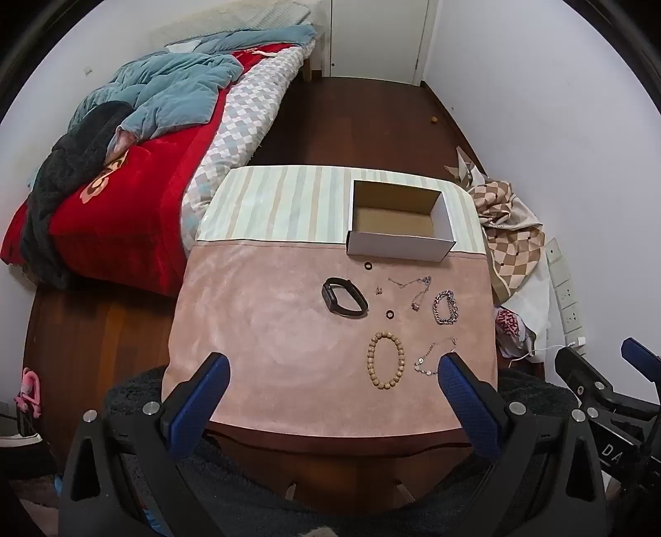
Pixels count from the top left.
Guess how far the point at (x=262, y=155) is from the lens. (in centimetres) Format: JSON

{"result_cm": 123.1}

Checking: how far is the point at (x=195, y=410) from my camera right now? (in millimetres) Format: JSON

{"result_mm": 72}

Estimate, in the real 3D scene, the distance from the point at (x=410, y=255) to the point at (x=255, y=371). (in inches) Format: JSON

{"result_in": 12.9}

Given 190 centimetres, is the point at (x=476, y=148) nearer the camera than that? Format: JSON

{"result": true}

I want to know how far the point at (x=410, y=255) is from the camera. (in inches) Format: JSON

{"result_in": 17.3}

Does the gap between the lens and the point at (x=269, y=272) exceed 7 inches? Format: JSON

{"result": true}

